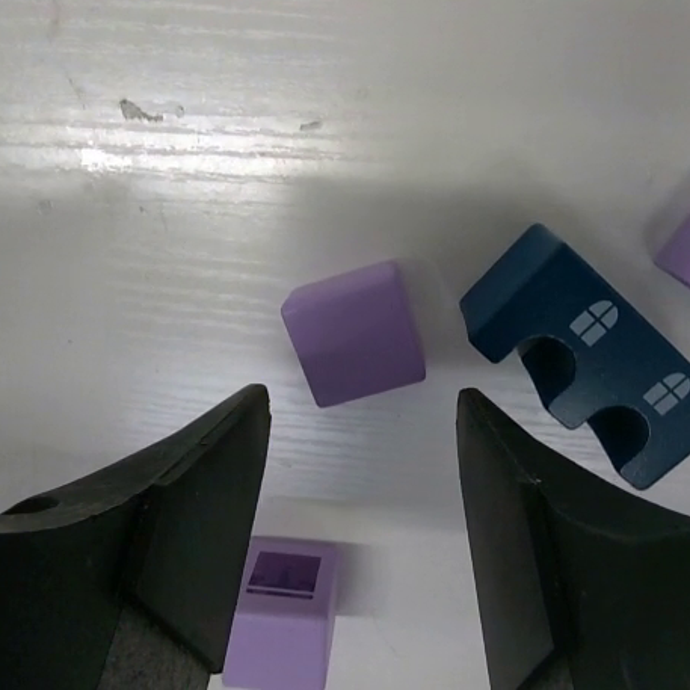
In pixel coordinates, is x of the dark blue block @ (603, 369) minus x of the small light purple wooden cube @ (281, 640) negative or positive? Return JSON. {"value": "positive"}
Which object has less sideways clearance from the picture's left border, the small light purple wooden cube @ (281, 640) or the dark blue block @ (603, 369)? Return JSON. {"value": "the small light purple wooden cube"}
